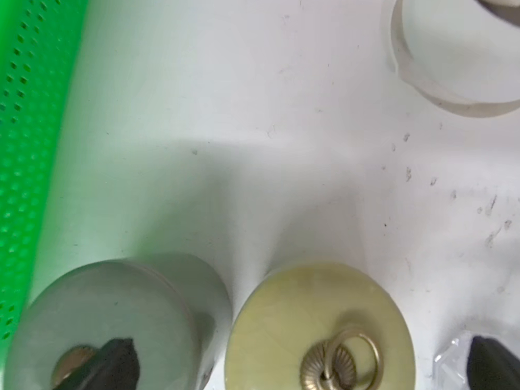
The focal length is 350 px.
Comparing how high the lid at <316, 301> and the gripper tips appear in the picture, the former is higher.
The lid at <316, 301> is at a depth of 14 centimeters.
